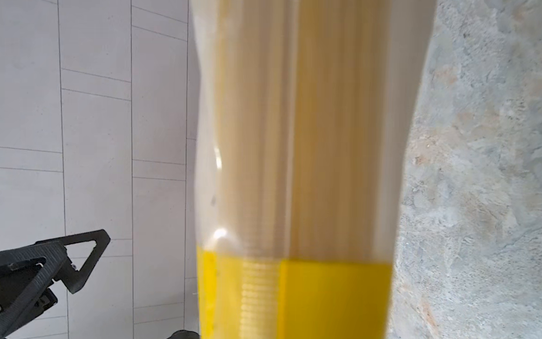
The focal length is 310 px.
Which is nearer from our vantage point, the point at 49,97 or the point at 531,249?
the point at 531,249

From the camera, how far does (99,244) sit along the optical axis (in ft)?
1.249

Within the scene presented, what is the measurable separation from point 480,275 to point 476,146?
0.090 meters

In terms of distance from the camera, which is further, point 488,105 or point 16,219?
point 16,219

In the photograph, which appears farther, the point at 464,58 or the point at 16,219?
the point at 16,219

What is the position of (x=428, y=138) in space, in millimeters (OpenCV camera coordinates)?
(136, -23, 271)

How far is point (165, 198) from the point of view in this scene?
2.639 ft

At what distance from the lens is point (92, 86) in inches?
29.39

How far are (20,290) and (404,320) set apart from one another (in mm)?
356

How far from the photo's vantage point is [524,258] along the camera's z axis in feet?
0.635

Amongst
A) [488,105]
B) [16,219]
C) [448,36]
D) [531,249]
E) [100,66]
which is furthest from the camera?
[100,66]

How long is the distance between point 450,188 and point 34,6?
0.823 m

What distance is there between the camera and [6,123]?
68.1 centimetres

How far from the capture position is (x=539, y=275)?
0.185 meters

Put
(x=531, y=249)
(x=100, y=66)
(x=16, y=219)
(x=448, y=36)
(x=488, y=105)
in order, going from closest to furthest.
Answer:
(x=531, y=249)
(x=488, y=105)
(x=448, y=36)
(x=16, y=219)
(x=100, y=66)

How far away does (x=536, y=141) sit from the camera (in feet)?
0.657

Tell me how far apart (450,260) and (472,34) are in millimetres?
162

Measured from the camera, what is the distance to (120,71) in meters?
0.771

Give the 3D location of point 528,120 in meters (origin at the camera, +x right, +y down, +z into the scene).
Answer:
(0.171, -0.030, 0.207)

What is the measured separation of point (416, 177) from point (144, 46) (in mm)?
714

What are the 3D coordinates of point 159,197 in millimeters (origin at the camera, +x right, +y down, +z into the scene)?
(-276, 69, 799)

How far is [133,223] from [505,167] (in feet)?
2.484

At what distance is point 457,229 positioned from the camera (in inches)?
9.32
